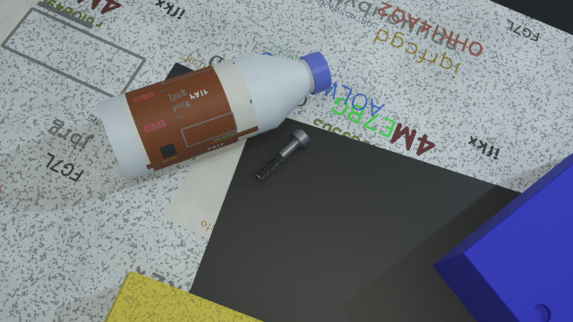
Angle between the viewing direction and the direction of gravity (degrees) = 21°
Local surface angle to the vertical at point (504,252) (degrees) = 90°
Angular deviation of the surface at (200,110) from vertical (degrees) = 66°
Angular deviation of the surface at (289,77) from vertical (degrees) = 59°
